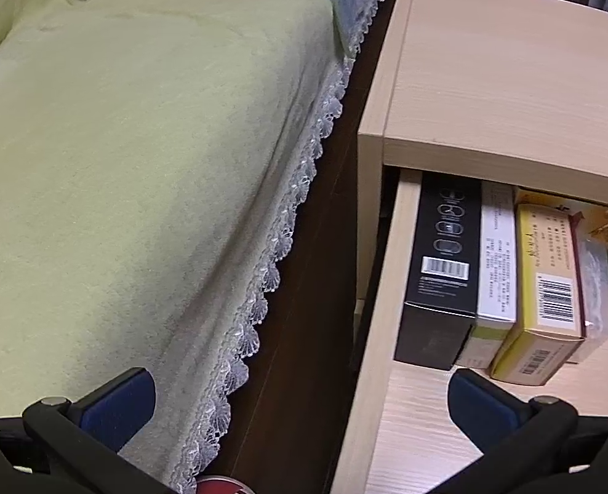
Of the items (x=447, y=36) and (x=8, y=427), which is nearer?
(x=8, y=427)

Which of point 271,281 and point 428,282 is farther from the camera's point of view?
point 271,281

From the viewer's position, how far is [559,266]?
25.9cm

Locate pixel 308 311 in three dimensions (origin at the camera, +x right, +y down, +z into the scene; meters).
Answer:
(0.006, 0.102, 0.723)

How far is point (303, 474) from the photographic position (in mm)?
569

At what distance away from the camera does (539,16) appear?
15.43 inches

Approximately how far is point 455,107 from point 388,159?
0.204 feet

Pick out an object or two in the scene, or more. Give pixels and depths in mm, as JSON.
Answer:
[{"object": "drawer", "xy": [426, 418], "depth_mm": 282}]

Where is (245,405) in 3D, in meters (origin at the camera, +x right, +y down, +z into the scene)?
(-0.086, 0.230, 0.635)

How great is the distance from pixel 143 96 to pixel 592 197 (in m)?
0.41

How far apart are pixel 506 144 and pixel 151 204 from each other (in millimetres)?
267

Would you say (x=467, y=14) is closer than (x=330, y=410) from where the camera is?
Yes

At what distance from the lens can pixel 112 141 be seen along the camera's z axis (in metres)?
0.39

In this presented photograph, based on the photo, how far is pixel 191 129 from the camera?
407 mm

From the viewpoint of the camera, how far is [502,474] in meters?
0.07

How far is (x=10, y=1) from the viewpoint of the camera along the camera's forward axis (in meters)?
0.61

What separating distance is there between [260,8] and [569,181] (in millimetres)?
490

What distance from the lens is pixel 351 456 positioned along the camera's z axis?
0.19 meters
